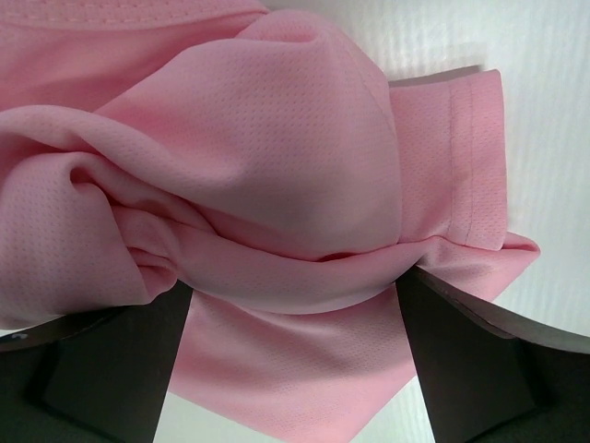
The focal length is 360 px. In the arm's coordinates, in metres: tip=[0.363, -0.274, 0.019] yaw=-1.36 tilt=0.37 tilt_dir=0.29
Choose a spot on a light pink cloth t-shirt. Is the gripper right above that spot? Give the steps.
Light pink cloth t-shirt: pixel (218, 145)
Spot straight below the gripper: (292, 268)
Error right in the picture ≈ -0.019 m
Error up in the picture ≈ 0.059 m
Picture right, in the arm's axes = (cos(yaw), sin(yaw)) = (cos(-1.36), sin(-1.36)) = (0.209, -0.978)
Picture up, in the arm's axes = (-sin(yaw), cos(yaw)) = (0.978, 0.209)
Move = error right * picture right + error up * picture up = -0.019 * (0.209, -0.978) + 0.059 * (0.978, 0.209) = (0.054, 0.031) m
Target = tip + move = (0.363, -0.274) + (0.054, 0.031) = (0.417, -0.243) m
Distance to move = sqrt(0.054^2 + 0.031^2) = 0.062 m
Lined up (within 0.02 m)? 0.062 >= 0.02, so no
